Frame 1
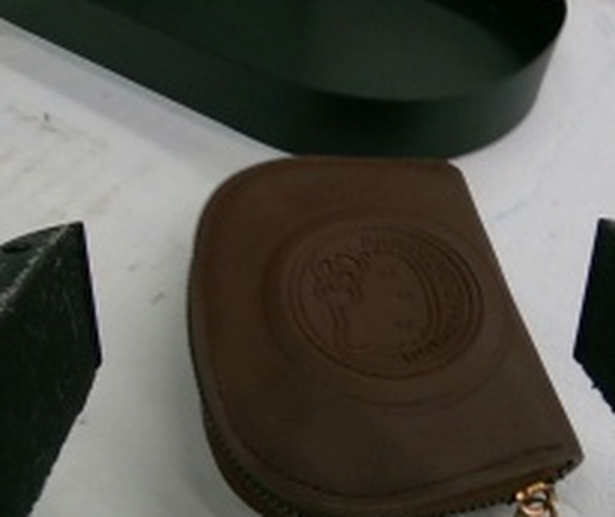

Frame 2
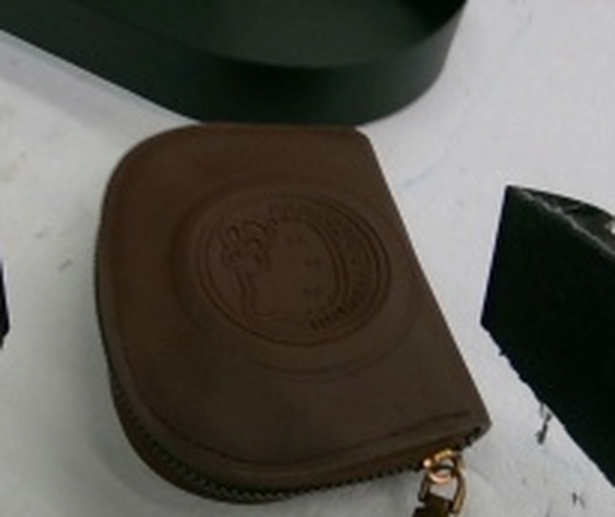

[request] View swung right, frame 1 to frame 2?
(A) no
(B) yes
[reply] B
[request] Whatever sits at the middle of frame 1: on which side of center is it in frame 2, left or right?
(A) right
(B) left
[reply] B
